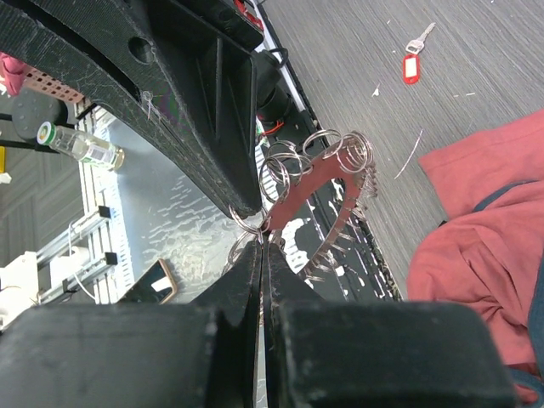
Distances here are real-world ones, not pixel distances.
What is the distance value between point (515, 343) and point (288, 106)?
44.0 cm

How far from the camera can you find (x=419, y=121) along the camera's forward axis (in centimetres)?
47.4

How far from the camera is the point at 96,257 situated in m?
0.757

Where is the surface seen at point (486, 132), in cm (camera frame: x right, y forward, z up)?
(27.2, 41.0, 9.4)

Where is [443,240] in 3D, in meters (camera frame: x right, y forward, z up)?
(0.212, 0.400, -0.040)

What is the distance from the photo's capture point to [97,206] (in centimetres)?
75.0

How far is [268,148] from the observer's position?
1.899 feet

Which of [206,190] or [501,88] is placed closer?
[206,190]

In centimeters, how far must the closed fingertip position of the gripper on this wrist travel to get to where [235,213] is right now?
2.0

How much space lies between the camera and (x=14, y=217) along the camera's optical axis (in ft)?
8.437

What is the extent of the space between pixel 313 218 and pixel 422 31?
32.6 centimetres

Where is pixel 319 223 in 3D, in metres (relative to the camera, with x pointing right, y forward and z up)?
(0.080, 0.515, -0.024)

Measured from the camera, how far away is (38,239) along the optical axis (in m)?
2.334

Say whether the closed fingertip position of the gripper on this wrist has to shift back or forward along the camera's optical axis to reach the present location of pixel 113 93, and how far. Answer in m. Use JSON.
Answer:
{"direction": "back", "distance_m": 0.020}

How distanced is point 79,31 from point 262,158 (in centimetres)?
48.1

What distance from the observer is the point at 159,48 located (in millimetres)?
118

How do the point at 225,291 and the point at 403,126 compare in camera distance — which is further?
the point at 403,126

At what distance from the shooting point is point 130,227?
0.720m

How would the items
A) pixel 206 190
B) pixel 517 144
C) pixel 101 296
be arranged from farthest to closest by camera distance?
pixel 101 296 > pixel 517 144 > pixel 206 190

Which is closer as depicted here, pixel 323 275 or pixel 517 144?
pixel 517 144

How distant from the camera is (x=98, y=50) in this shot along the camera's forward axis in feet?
0.398

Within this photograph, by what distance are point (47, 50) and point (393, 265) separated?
0.439 meters

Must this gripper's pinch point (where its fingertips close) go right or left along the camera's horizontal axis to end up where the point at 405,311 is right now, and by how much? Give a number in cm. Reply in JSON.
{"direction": "right", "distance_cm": 1.6}

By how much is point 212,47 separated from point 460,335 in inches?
5.82

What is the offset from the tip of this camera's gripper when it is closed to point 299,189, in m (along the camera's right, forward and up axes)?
(0.017, 0.008, 0.026)

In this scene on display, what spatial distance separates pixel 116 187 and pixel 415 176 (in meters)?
0.637

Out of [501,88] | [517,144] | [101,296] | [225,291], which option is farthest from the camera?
[101,296]
